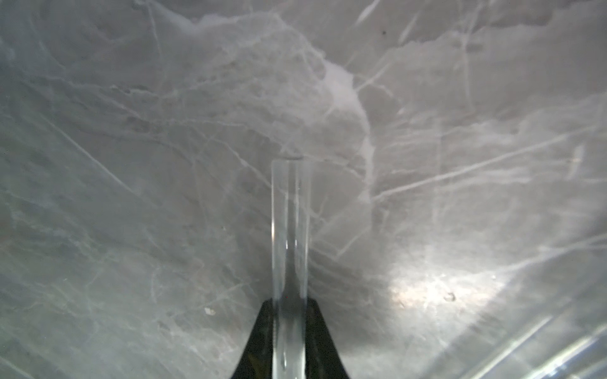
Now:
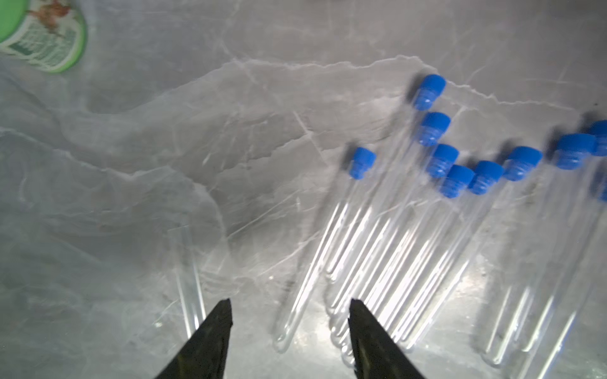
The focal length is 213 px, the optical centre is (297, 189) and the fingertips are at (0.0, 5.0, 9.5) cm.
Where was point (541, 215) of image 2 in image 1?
out of view
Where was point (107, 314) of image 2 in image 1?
[127, 270]
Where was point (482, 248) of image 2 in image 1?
out of view
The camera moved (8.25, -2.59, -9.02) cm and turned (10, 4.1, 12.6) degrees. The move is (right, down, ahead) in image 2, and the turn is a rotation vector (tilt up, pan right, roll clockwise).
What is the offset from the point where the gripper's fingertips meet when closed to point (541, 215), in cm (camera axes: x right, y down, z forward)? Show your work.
In image 1: out of view, so can't triangulate
Depth by eye ≈ 15.0 cm
Right of the camera ≈ 17.3 cm
Down from the camera ≈ 1.7 cm
From the fingertips = (right, down, depth) − fingertips = (17.3, 1.7, 15.0) − (0.0, 5.0, 9.5) = (17.3, -3.3, 5.5) cm
If I closed now, would that point be between the fingertips? no
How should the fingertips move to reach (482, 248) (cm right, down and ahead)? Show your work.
In image 1: out of view, so can't triangulate
Depth by eye ≈ 15.4 cm
Right of the camera ≈ 13.5 cm
Down from the camera ≈ 4.0 cm
From the fingertips = (right, down, depth) − fingertips = (13.5, 4.0, 15.4) − (0.0, 5.0, 9.5) = (13.5, -1.0, 5.9) cm
If I closed now, would that point be between the fingertips? no
